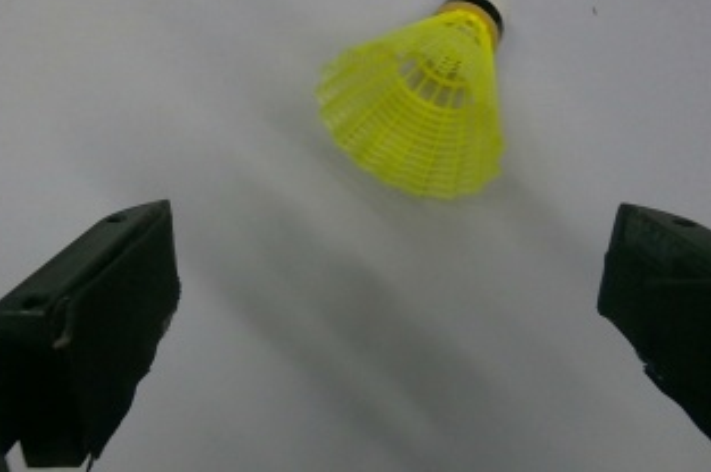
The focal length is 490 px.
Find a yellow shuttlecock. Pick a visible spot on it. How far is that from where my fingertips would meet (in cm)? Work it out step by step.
Where the fingertips would meet: at (376, 237), depth: about 11.2 cm
Yellow shuttlecock: at (421, 100), depth: about 18.7 cm
Forward = object depth - fingertip depth = 18.7 - 11.2 = 7.5 cm
Right of the fingertips: about 2.3 cm
Down from the fingertips: about -4.6 cm
Distance = sqrt(forward^2 + right^2 + down^2) = sqrt(7.5^2 + 2.3^2 + (-4.6)^2) = 9.1 cm
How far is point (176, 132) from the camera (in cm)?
18.3
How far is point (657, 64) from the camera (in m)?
0.206
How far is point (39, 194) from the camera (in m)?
0.174
